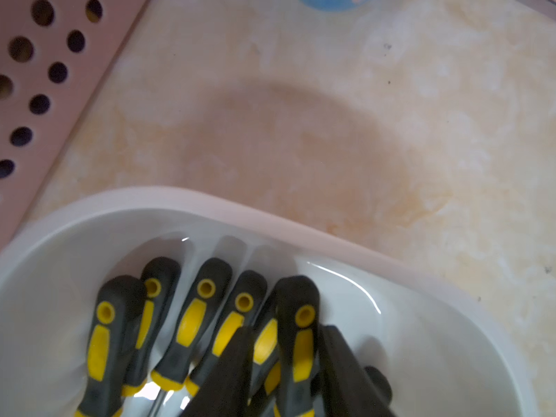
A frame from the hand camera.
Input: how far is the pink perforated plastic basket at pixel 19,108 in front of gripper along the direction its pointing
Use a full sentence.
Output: To be level with the pink perforated plastic basket at pixel 19,108, the gripper must still advance 37 mm.
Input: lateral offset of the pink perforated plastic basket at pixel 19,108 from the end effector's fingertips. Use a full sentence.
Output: The lateral move that lines the hand up with the pink perforated plastic basket at pixel 19,108 is 105 mm to the left.
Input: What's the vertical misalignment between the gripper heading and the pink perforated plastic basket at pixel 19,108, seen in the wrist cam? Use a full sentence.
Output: The TCP, moving up or down in the tool frame to center on the pink perforated plastic basket at pixel 19,108, needs to go 79 mm up.
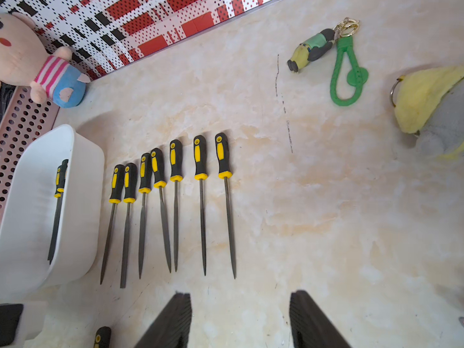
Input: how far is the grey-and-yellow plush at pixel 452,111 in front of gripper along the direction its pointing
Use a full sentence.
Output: To be level with the grey-and-yellow plush at pixel 452,111, the gripper must still advance 108 mm.
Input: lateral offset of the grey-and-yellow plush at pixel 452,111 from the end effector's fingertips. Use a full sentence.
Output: The lateral move that lines the hand up with the grey-and-yellow plush at pixel 452,111 is 163 mm to the right.
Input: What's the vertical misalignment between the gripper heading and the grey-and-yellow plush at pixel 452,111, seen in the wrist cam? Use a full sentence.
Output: The TCP, moving up or down in the tool frame to center on the grey-and-yellow plush at pixel 452,111, needs to go 63 mm up.
